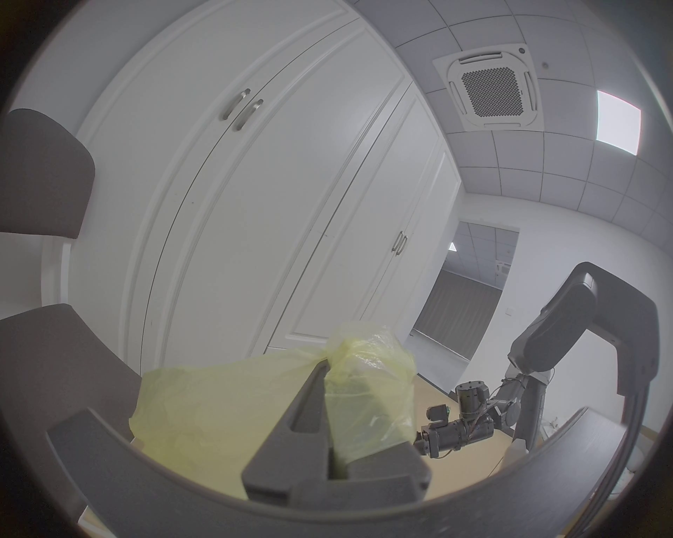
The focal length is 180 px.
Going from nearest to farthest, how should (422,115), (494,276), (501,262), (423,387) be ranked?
(422,115)
(423,387)
(501,262)
(494,276)

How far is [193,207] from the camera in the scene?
35.5 centimetres

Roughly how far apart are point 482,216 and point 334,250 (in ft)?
9.187

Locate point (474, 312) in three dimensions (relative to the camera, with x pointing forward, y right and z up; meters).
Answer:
(5.265, 4.784, -1.504)

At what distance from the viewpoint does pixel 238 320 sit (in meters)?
0.507

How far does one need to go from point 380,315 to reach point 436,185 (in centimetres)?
79.3

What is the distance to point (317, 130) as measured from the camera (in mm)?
461

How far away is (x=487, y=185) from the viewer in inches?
79.85

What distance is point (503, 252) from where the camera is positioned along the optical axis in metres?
3.167

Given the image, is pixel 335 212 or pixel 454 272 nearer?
pixel 335 212

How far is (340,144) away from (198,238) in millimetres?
506

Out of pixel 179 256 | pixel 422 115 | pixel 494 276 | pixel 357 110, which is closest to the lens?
pixel 179 256

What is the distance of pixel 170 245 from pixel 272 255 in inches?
10.94

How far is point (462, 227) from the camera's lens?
3.435 m

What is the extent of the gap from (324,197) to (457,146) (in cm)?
240.9

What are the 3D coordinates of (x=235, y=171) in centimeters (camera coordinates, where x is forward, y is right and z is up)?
(38.4, -25.2, 24.5)

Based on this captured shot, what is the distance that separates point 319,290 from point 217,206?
0.423 metres

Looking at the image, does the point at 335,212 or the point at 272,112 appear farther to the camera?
the point at 335,212

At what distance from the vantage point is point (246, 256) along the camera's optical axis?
47.0 cm

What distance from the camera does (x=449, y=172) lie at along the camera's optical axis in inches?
37.12

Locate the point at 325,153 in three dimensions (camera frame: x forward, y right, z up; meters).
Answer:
(0.502, -0.033, 0.357)

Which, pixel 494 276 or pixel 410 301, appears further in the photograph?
pixel 494 276

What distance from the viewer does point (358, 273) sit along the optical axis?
739 millimetres
